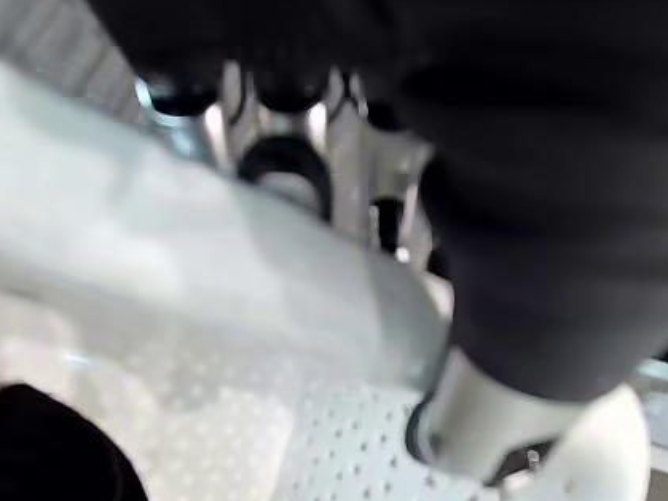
Question: How far into the scene is the surface at 509,220, counting from the camera (m)? Just the number.
Answer: 0.055

Question: What distance separates the surface at 136,174 from the surface at 526,326 (m)? Just the number.
Answer: 0.058

Question: Is the surface at 88,181 in excess of 0.17m from the lens?
Answer: No.

Question: Depth to the surface at 98,206, please. Report lengths in m. Just the number.
Answer: 0.069

Question: Straight-line distance, the surface at 509,220 to the surface at 361,88 (m)? Just the number.
Answer: 0.034

Question: Judging from the image, how far is the surface at 547,350 from the surface at 98,206 (m)? Just the number.
Answer: 0.064

Question: What's the distance from my viewpoint to the surface at 136,174 (m)? Just the number.
Answer: 0.072

Question: Please report the distance between the lens and the surface at 361,88. Report lengths in m. Just the number.
Answer: 0.077

